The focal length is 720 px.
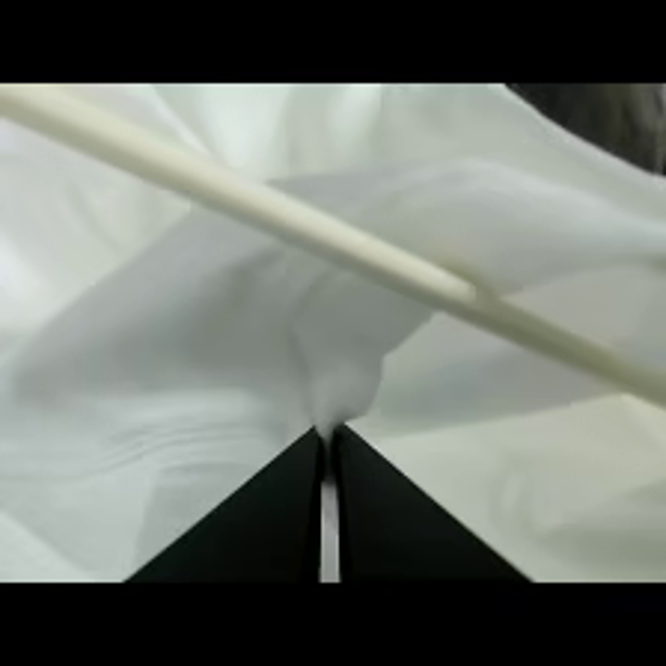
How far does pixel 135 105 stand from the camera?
0.223 meters

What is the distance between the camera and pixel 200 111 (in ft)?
0.764

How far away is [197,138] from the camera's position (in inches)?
9.14
